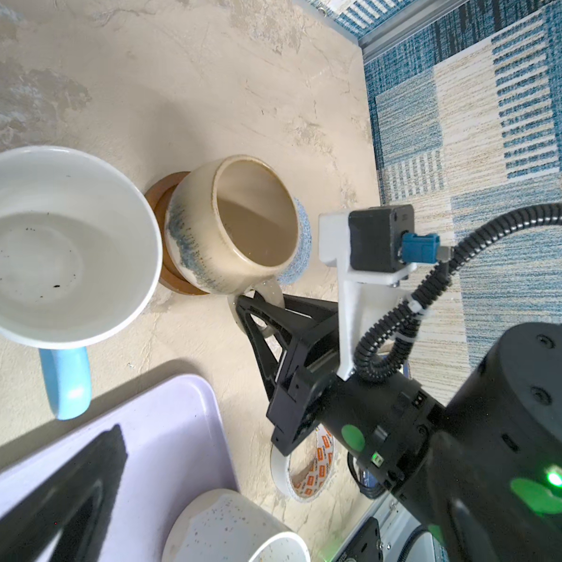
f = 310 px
how far is the brown wooden coaster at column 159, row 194 in front of gripper along the direction its pointing
Answer:
215 millimeters
how far is the speckled white mug at column 222, row 528 in front of gripper along the direction its pointing
Answer:
69 millimeters
what's the in-plane offset to the speckled white mug at column 222, row 528 from the tool tip's line
Answer:
38 millimeters left, 179 millimeters down
Could you tell me how far to the left or right the brown wooden coaster is from the fingers?
Answer:
97 millimeters left
